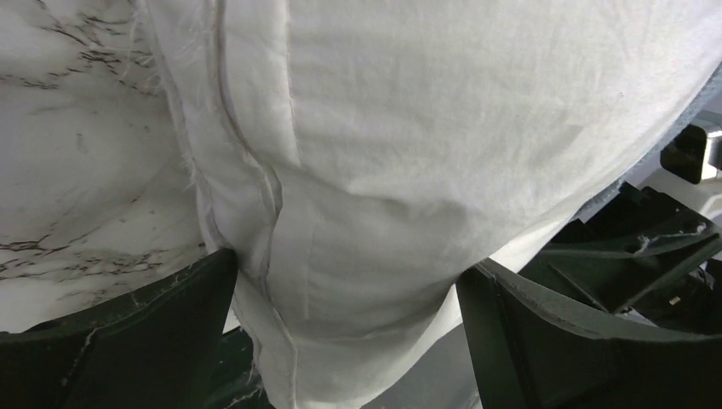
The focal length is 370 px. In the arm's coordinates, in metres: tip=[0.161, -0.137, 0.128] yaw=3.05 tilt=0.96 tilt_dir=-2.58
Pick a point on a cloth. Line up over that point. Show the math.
Cloth: at (404, 129)
Going straight down, the gripper lands at: (347, 255)
Error right in the image ≈ 0.003 m
Error up in the image ≈ 0.052 m
Image right, in the arm's axes = (cos(yaw), sin(yaw)) = (cos(3.05), sin(3.05)) = (-0.996, 0.091)
Image up, in the arm's axes = (-sin(yaw), cos(yaw)) = (-0.091, -0.996)
Move = error right × image right + error up × image up = 0.003 × (-0.996, 0.091) + 0.052 × (-0.091, -0.996) = (-0.008, -0.052) m
New position = tip + move = (0.161, -0.137) + (-0.008, -0.052) = (0.153, -0.189) m
Length of the move = √((-0.008)² + (-0.052)²) = 0.053 m
Already lined up (within 0.02 m)? 0.053 ≥ 0.02, so no
